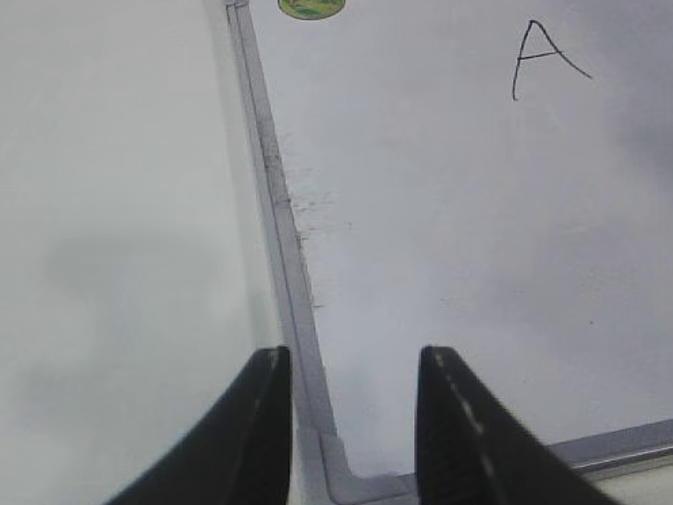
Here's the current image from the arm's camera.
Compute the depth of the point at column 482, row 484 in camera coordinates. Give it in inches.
The depth is 3.0 inches.
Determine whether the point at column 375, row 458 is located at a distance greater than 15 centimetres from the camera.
yes
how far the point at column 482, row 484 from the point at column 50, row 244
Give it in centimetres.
Roughly 36.0 centimetres in a straight line.
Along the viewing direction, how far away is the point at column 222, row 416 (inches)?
The point at column 222, row 416 sits about 3.6 inches away.
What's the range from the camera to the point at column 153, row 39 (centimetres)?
I'd estimate 50.0 centimetres.
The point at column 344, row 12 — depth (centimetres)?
That's 51.4 centimetres.
